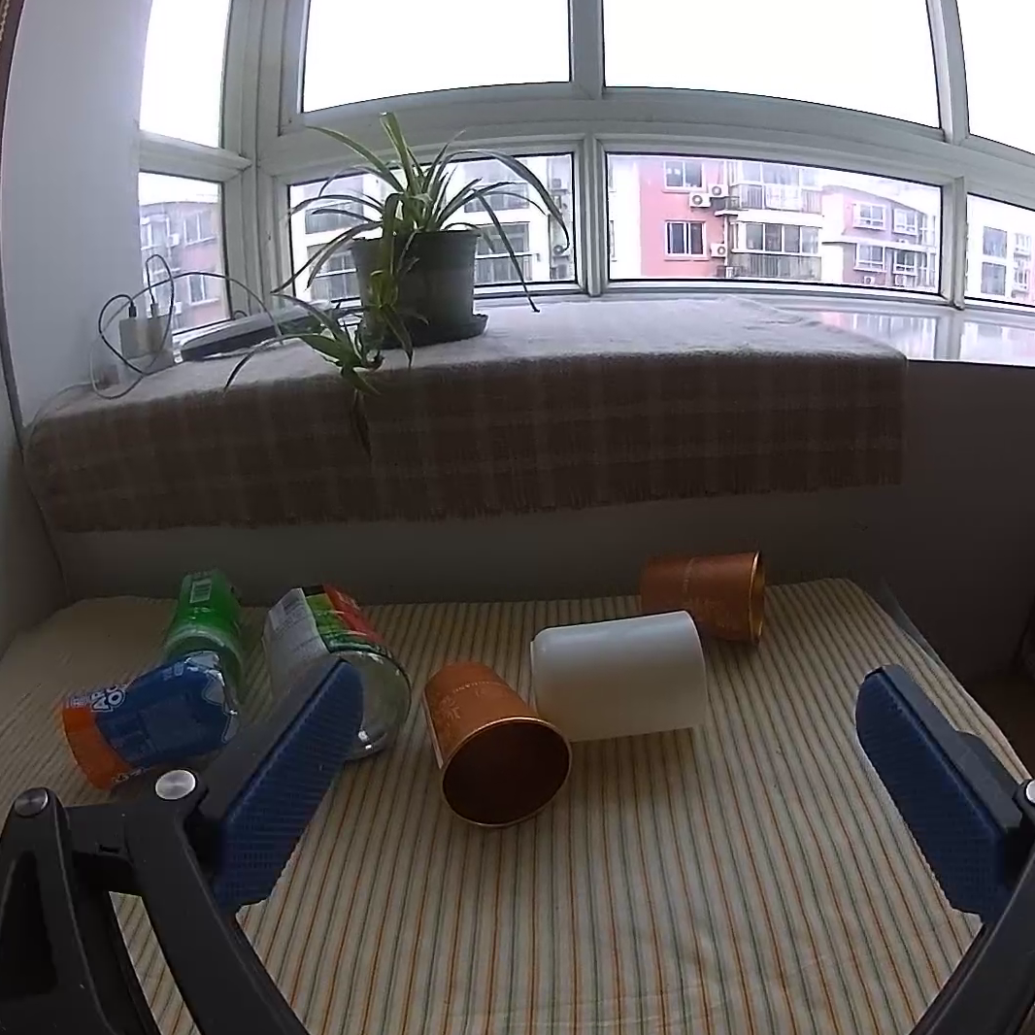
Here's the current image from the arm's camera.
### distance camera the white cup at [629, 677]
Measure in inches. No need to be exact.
13 inches

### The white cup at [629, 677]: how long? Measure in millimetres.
97 millimetres

